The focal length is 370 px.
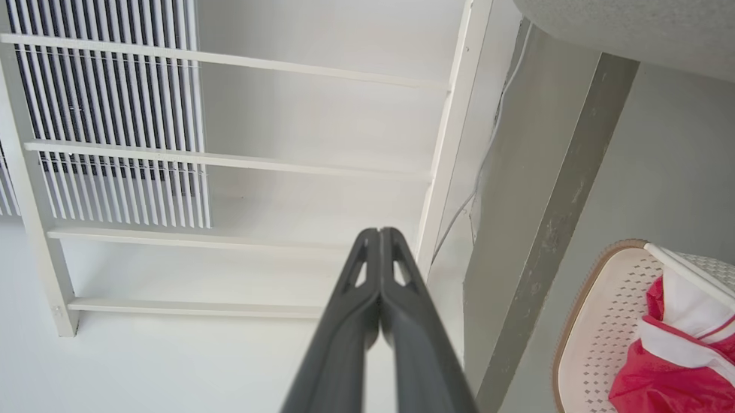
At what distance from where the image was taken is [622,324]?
49.1 cm

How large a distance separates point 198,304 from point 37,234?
1.211ft

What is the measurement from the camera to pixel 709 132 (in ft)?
1.502

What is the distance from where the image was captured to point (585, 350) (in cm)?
51.1

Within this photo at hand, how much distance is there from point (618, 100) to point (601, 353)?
407 millimetres

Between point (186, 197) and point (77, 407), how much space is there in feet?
1.792

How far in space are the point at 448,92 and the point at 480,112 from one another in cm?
26.0

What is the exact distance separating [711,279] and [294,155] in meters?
0.881

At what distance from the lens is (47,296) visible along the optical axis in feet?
2.676

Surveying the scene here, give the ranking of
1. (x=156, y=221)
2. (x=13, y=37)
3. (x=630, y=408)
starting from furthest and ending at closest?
1. (x=156, y=221)
2. (x=13, y=37)
3. (x=630, y=408)

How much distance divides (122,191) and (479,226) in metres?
0.865

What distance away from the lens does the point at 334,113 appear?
0.976 metres

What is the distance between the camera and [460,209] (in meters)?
1.077

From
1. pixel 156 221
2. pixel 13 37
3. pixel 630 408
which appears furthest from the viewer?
pixel 156 221

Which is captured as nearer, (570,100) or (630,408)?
(630,408)

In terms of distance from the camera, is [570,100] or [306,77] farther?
[306,77]

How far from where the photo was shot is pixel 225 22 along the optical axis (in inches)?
34.11

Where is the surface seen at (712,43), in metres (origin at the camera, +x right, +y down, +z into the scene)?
(0.187, -0.089, 0.189)

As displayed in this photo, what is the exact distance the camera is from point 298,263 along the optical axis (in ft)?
3.329

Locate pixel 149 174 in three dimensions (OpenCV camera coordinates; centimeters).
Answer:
(-46.4, -6.8, 77.9)

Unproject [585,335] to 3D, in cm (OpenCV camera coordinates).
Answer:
(30.5, 18.0, 50.4)

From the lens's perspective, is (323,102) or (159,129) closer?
(159,129)

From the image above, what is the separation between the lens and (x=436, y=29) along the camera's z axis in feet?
2.968
